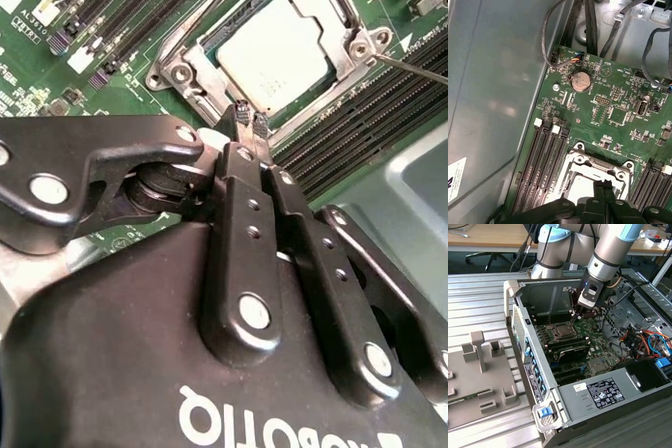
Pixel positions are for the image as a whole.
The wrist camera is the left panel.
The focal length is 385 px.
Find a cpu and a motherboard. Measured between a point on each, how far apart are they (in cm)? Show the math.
Cpu: at (276, 53), depth ≈ 17.1 cm
Motherboard: at (1, 75), depth ≈ 17.2 cm
Gap in the image plane ≈ 12.5 cm
Depth gap = 17.2 - 17.1 = 0.1 cm
Total distance = √(gap in the image plane² + depth gap²) = √(12.5² + 0.1²) = 12.5 cm
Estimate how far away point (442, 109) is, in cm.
20.1
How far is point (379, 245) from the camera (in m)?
0.19
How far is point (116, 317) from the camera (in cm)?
6.5
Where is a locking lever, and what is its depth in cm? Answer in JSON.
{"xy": [445, 81], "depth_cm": 14.3}
